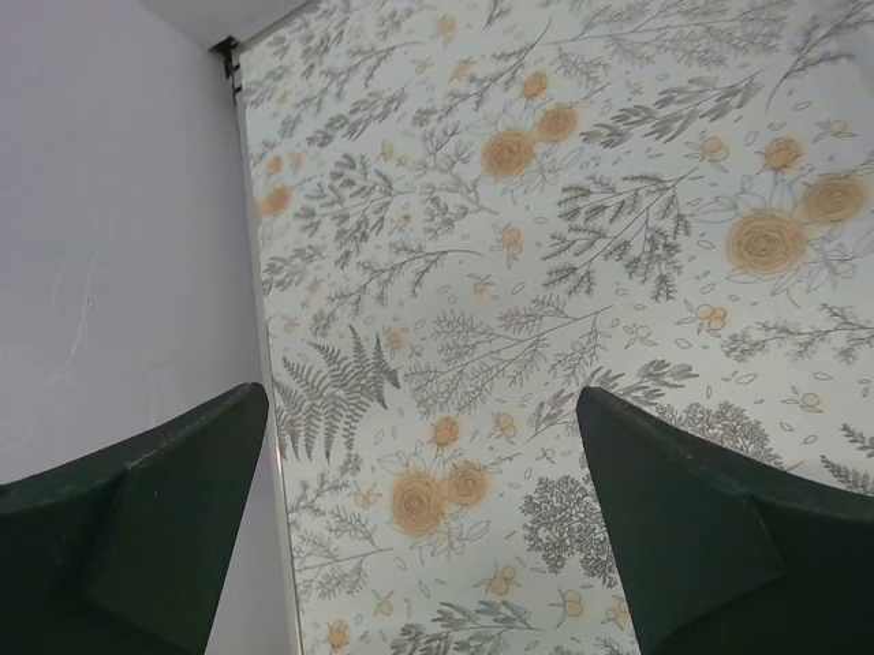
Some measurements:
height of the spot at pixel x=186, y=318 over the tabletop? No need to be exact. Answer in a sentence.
Its height is 50 mm.
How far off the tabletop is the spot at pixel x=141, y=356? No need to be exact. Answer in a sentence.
It's 93 mm up.
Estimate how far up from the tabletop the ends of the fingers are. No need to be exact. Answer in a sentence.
I'd estimate 222 mm.
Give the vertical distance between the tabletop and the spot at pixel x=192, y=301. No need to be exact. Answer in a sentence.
Its height is 42 mm.
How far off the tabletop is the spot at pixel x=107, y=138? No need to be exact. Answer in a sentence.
Its height is 118 mm.
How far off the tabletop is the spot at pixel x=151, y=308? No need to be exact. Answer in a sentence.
It's 82 mm up.
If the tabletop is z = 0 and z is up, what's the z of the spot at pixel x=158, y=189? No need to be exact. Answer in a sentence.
It's 71 mm up.
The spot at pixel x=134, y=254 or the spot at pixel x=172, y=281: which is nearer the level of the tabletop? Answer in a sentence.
The spot at pixel x=172, y=281 is lower.
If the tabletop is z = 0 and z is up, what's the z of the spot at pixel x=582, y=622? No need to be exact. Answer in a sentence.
Its height is 0 mm.
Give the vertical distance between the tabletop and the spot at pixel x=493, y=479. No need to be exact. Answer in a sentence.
Its height is 0 mm.
